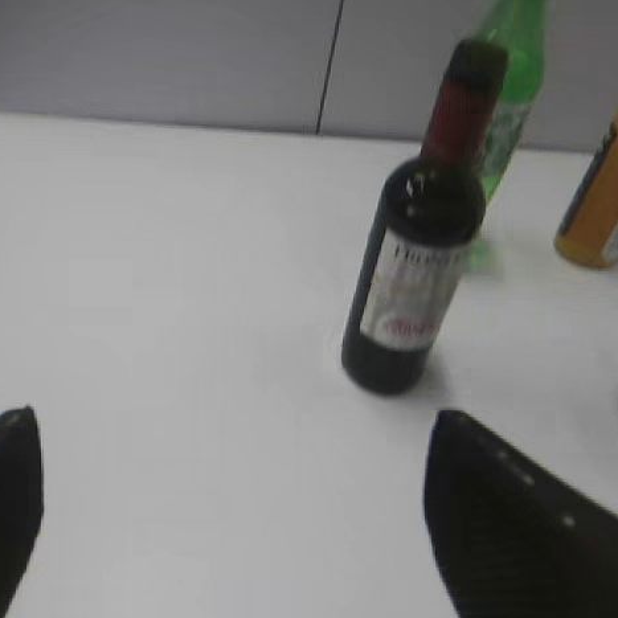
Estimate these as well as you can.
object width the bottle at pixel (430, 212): 56 mm
